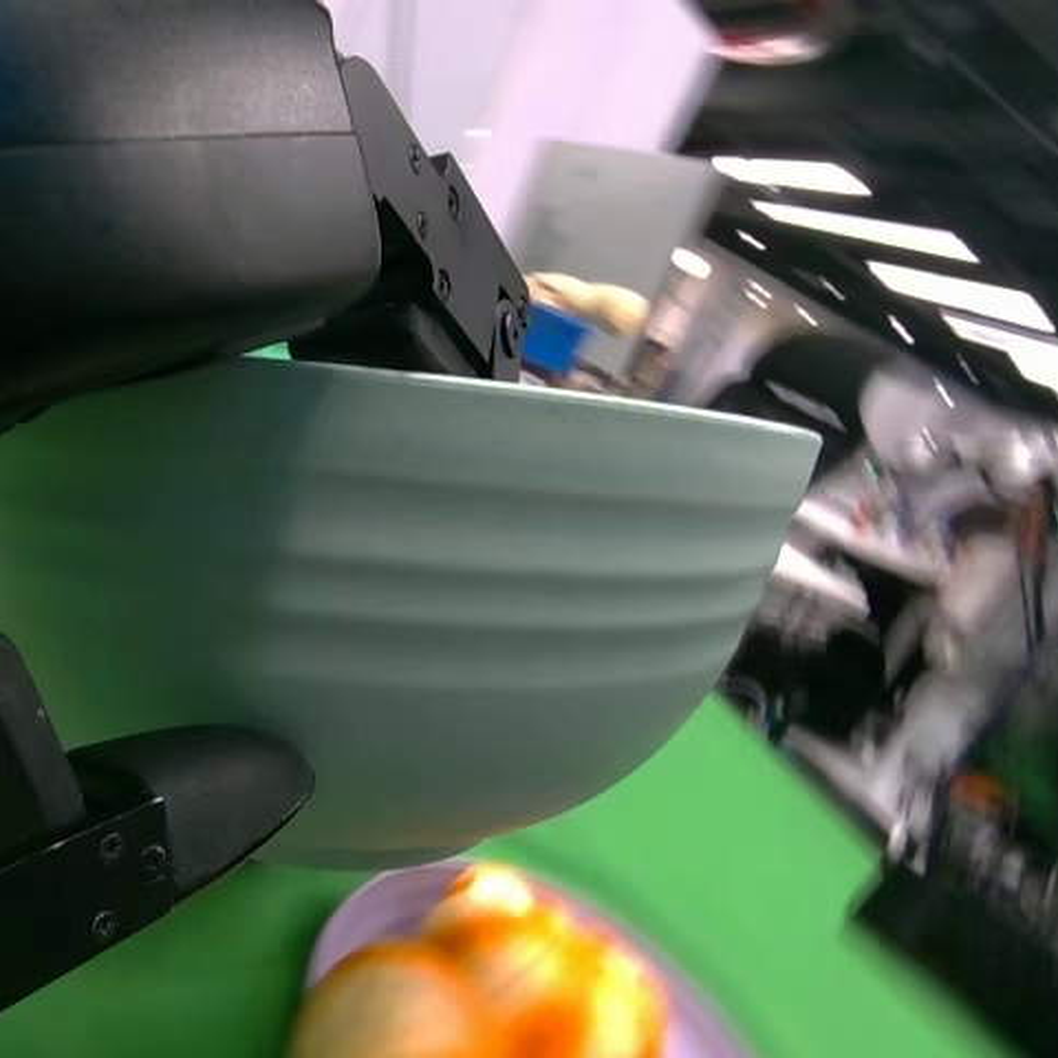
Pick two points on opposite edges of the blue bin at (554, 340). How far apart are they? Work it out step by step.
True span ≈ 7.4 cm
Edge pixels: (544, 368), (562, 314)
Apparent span = √((562 − 544)² + (368 − 314)²) = 57 px
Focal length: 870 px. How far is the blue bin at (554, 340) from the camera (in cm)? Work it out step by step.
Depth = focal length × true span / apparent span = 870 × 7.4 / 57 = 112.9 cm
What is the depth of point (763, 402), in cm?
206.3
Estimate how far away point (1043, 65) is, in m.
4.363
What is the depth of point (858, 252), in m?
5.063
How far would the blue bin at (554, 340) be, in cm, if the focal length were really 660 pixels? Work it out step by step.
Depth = focal length × true span / apparent span = 660 × 7.4 / 57 = 85.7 cm
